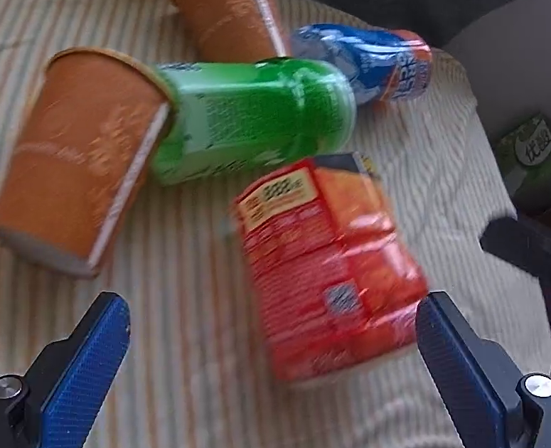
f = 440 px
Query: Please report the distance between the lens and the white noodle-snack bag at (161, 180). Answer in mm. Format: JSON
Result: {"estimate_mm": null}
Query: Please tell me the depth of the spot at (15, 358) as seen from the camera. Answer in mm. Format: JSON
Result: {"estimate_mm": 163}
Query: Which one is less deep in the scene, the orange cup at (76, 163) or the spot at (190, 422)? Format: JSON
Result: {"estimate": "orange cup at (76, 163)"}
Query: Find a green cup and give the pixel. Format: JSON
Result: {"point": [254, 121]}
